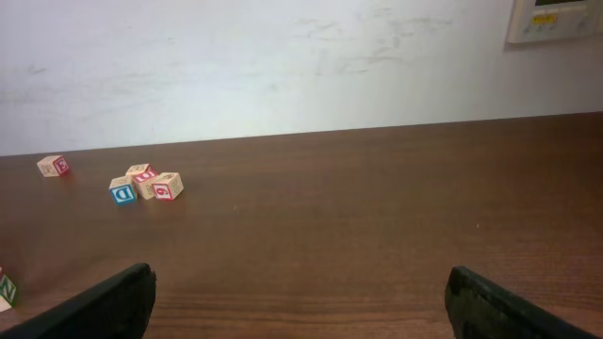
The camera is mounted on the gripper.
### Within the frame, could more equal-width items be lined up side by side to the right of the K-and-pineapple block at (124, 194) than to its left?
Yes

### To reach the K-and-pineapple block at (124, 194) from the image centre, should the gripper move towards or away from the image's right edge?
Away from

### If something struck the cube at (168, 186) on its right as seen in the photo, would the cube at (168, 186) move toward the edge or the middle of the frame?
The edge

